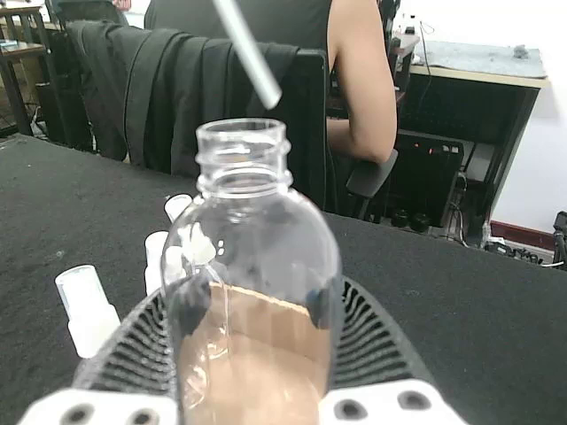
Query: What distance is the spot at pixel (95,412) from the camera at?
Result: The spot at pixel (95,412) sits about 73mm away.
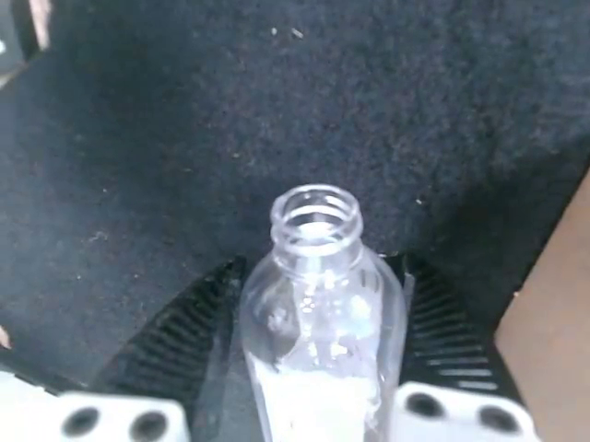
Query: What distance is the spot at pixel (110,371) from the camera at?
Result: The spot at pixel (110,371) sits about 88mm away.
